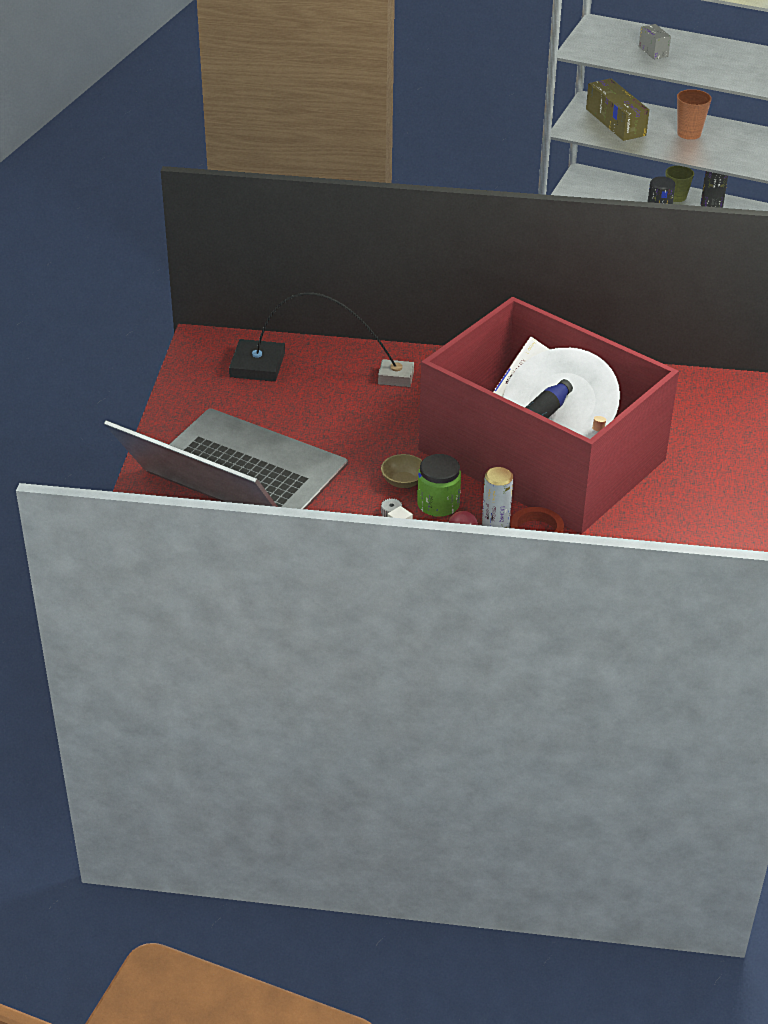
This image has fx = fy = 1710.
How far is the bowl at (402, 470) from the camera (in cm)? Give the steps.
Physical size ≈ 7.4 cm
Edges: (381, 467), (417, 473)
Size in the image = √((417 - 381)² + (473 - 467)²) = 36 px
Distance = focal length × physical size / size in the image = 1710 × 7.4 / 36 = 351.5 cm
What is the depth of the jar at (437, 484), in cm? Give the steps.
Physical size ≈ 8.2 cm
Edges: (418, 484), (460, 486)
Size in the image = √((460 - 418)² + (486 - 484)²) = 42 px
Distance = focal length × physical size / size in the image = 1710 × 8.2 / 42 = 333.9 cm
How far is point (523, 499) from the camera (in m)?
3.336
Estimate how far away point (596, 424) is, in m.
3.265
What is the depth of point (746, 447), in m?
3.488
